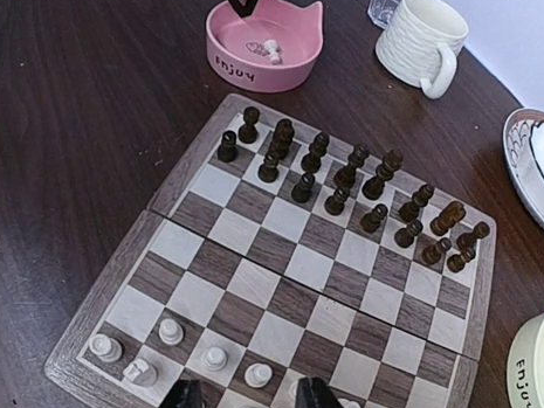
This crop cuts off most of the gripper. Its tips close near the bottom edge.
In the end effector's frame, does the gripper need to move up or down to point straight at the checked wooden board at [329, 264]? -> down
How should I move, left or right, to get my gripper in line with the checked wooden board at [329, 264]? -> right
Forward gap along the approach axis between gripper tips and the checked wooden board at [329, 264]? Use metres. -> 0.176 metres
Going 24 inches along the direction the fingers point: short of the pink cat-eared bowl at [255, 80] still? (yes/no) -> no
